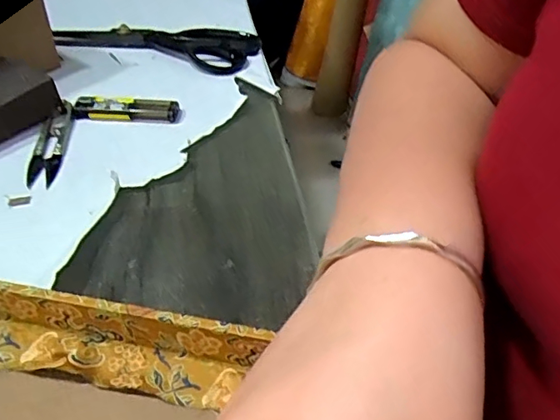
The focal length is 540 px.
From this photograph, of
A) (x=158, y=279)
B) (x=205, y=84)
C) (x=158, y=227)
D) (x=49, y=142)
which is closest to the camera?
(x=158, y=279)

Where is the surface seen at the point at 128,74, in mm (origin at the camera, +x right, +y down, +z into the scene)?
(-133, -119, 475)

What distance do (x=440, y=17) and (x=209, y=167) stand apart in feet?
0.598

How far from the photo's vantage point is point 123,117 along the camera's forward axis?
426mm

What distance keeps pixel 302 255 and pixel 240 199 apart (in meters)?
0.073

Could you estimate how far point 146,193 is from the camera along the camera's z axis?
364 millimetres

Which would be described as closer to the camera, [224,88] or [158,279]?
[158,279]

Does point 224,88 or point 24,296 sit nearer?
point 24,296

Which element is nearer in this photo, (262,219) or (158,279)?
(158,279)

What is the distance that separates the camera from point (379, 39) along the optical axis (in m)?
1.264

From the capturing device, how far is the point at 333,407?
0.154 m

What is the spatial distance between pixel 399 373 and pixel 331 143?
1400 mm

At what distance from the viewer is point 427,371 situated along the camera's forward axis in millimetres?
162

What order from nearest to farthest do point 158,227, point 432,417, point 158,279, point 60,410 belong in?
point 432,417
point 60,410
point 158,279
point 158,227

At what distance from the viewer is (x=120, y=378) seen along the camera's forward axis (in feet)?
0.842

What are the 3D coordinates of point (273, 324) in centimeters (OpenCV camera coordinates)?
(-0.3, 6.3, 29.9)

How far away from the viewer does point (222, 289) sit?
309 millimetres

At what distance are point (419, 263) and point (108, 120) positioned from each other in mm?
311

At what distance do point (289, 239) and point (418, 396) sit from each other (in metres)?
0.189

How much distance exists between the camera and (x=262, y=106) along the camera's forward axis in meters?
0.452

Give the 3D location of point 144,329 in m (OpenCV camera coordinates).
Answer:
(-0.065, 0.058, 0.261)

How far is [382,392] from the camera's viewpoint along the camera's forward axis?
157 mm
